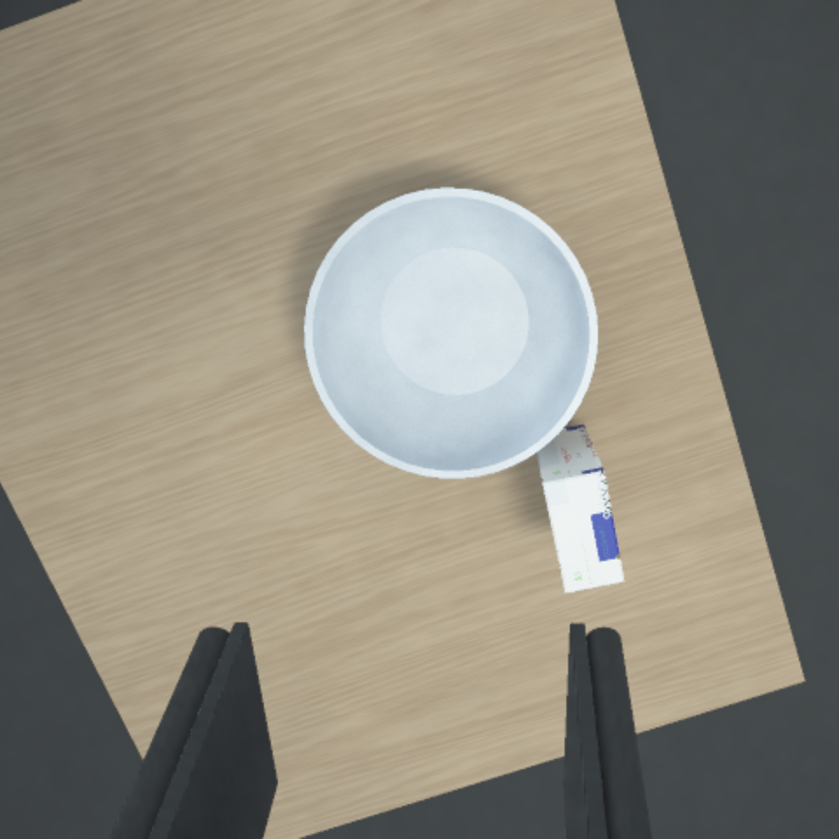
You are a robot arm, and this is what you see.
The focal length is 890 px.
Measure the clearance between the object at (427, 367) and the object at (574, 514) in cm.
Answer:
Approximately 0.5 cm.
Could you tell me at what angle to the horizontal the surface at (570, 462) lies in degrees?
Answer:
Approximately 90°.
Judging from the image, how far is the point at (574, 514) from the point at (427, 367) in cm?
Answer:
Approximately 9.8 cm.
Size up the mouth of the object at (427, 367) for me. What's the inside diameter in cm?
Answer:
Approximately 10.6 cm.
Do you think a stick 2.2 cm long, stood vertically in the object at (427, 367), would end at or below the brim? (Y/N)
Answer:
Y.
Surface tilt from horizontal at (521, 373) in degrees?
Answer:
Approximately 40°.
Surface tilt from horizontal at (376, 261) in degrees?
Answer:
Approximately 48°.
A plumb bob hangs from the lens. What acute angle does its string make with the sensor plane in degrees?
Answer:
Approximately 75°.
